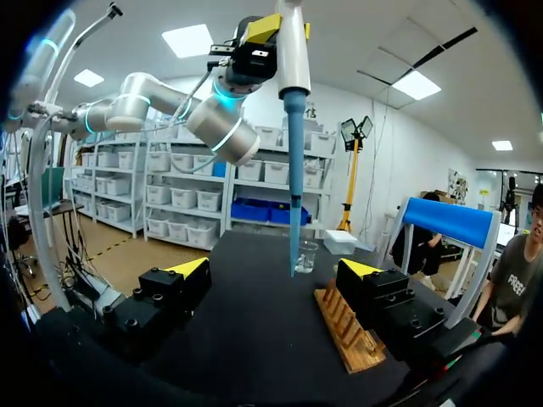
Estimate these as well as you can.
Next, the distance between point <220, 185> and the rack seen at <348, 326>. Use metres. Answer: Point <220, 185> and the rack seen at <348, 326> are 2.42 metres apart.
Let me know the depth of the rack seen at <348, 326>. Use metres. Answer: Along the camera's viewing axis, the rack seen at <348, 326> is 0.22 metres out.
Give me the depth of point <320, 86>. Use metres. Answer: Looking through the camera, point <320, 86> is about 2.34 metres away.
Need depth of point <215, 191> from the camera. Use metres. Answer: From the lens, point <215, 191> is about 2.44 metres away.
